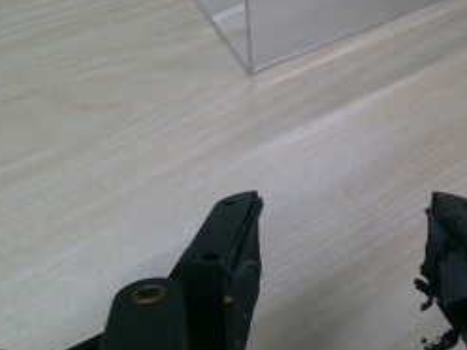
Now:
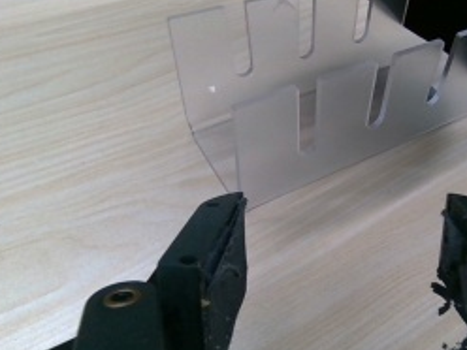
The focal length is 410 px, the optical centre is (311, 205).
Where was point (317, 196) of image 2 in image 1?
[336, 58]
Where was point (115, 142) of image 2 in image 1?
out of view
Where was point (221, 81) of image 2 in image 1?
out of view
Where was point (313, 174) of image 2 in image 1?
[332, 30]
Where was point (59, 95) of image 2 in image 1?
out of view
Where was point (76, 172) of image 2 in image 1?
[57, 26]
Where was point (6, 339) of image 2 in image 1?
out of view
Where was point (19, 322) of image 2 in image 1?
[4, 182]
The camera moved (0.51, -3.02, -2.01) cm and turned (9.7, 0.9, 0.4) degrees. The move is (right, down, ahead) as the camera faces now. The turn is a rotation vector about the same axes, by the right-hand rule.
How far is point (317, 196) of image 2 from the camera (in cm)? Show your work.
Match in image 1: (336, 58)
Lens distortion: small
Corrected for the turn = (336, 58) rotated by (-9.7, -0.9, -0.4) degrees = (328, 132)
Shift in y = 132 - 196 = -64 px
Pixels from centre = 132 - 205 = -73 px
Depth = (focal length × move down - pixels from centre × move ahead) / shift = (410 × (-3.02) - (-73) × (-2.01)) / (-64) = (-1238.2 - 146.73) / (-64) = -1384.93 / (-64) = 21.6 cm
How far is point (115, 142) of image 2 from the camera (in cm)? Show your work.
Match in image 1: out of view, so can't triangulate
Estimated depth ≈ 22.3 cm
